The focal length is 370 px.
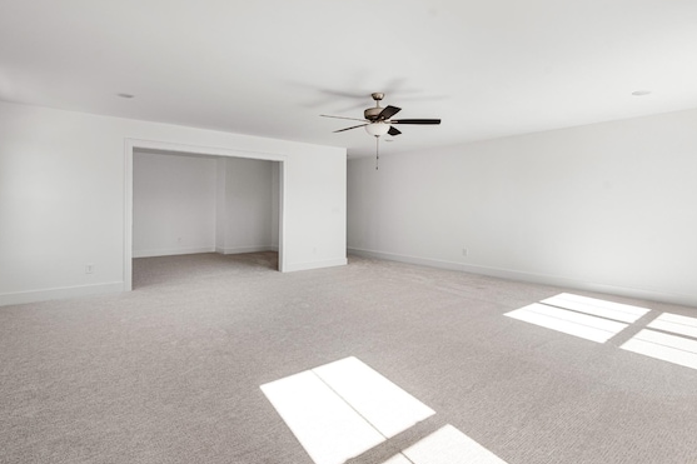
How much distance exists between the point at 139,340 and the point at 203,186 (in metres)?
6.76

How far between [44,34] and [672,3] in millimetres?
4271

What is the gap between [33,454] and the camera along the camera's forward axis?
1.76 m

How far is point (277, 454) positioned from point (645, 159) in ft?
19.3

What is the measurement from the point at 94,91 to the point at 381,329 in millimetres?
4014

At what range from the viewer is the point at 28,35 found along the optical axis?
9.10 feet

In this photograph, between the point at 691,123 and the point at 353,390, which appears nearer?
the point at 353,390

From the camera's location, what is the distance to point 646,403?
7.85 ft

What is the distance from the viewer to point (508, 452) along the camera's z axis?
6.09 ft

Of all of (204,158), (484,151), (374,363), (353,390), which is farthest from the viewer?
(204,158)

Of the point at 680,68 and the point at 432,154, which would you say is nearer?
the point at 680,68

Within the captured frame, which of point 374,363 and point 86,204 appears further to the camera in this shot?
point 86,204

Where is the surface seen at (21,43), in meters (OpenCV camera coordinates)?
(-2.56, -1.48, 2.89)

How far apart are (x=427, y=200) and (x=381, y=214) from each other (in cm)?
141

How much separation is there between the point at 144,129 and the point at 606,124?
6.70 metres

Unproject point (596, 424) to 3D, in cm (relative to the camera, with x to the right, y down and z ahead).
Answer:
(140, 109, 212)

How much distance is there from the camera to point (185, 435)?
1935 millimetres

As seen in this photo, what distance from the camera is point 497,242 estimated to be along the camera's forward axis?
6829mm

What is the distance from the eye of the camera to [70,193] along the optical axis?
192 inches

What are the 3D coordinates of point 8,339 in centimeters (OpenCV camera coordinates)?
(-306, 97, 328)

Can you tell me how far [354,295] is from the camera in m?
5.19

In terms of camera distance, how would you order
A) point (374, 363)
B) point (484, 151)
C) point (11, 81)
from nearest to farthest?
point (374, 363)
point (11, 81)
point (484, 151)

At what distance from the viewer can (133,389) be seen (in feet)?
7.93
